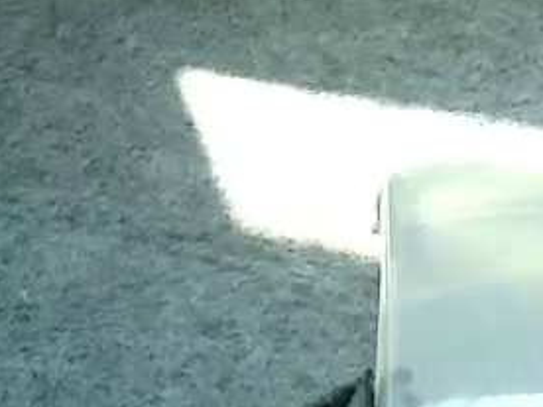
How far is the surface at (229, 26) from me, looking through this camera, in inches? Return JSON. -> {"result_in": 13.7}
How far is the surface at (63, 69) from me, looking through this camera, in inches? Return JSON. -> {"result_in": 13.6}
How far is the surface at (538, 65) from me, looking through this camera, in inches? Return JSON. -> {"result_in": 12.3}
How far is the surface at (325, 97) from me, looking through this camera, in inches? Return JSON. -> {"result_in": 12.6}
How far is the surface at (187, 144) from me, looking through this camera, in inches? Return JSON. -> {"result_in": 12.5}
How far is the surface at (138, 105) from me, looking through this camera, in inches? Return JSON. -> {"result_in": 13.0}
